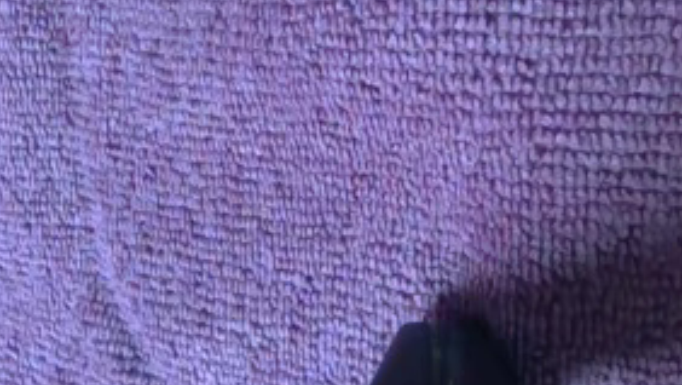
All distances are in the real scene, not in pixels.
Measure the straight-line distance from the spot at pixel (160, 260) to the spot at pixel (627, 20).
Roughly 7.6 centimeters.

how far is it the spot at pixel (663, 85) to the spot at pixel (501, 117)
Roughly 1.8 centimeters.

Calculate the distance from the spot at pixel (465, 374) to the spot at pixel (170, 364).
Roughly 5.8 centimeters.

